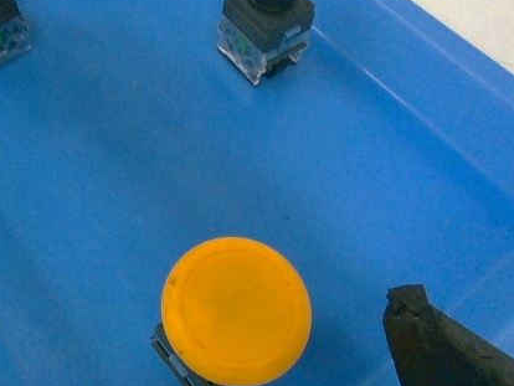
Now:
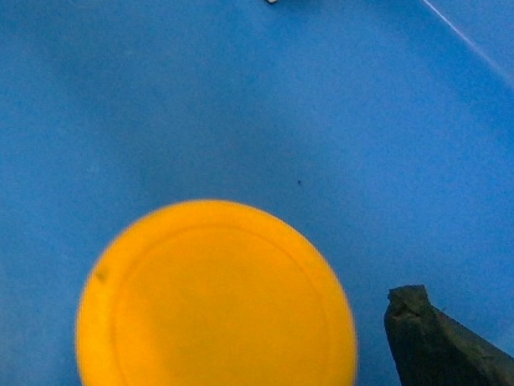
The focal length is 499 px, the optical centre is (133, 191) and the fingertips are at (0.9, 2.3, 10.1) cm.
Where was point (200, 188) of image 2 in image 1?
[217, 227]
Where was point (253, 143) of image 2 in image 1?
[251, 191]
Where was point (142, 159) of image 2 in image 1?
[172, 209]
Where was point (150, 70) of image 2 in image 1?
[171, 143]
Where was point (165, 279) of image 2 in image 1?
[206, 280]
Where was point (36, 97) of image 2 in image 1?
[91, 169]
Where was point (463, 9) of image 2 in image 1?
[395, 77]
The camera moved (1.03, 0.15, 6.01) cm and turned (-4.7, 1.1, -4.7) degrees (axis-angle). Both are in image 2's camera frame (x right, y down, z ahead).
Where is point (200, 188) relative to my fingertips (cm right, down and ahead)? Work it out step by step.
Same point in image 1: (217, 227)
Lens distortion: small
Corrected for the turn = (217, 227) rotated by (4.7, -1.1, 4.7) degrees = (205, 192)
Disparity in x = 205 - 200 = 5 px, too small to triangulate
Depth ~ 15.2 cm
Right of the camera = (x - centre x) * depth / focal length = (200 - 133) * 15.2 / 499 = 2.0 cm
Down from the camera = (y - centre y) * depth / focal length = (188 - 191) * 15.2 / 499 = -0.1 cm
From the fingertips = (right, down, depth) - fingertips = (2.0, -0.1, 15.2) - (0.9, 2.3, 10.1) = (1.1, -2.4, 5.1) cm
Would the fingertips close on that exact spot? no
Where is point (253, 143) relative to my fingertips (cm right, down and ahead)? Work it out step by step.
Same point in image 1: (251, 191)
Lens distortion: small
Corrected for the turn = (251, 191) rotated by (4.7, -1.1, 4.7) degrees = (243, 159)
Disparity in y = 159 - 143 = 16 px
Pixels from centre = 159 - 191 = -32 px
Depth = (focal length * move down - pixels from centre * move ahead) / disparity = (499 * 0.15 - (-32) * 6.01) / 16 = (74.85 - (-192.32)) / 16 = 267.17 / 16 = 16.7 cm
Right of the camera = (x - centre x) * depth / focal length = (253 - 133) * 16.7 / 499 = 4.0 cm
Down from the camera = (y - centre y) * depth / focal length = (143 - 191) * 16.7 / 499 = -1.6 cm
From the fingertips = (right, down, depth) - fingertips = (4.0, -1.6, 16.7) - (0.9, 2.3, 10.1) = (3.1, -3.9, 6.6) cm
Would the fingertips close on that exact spot? no
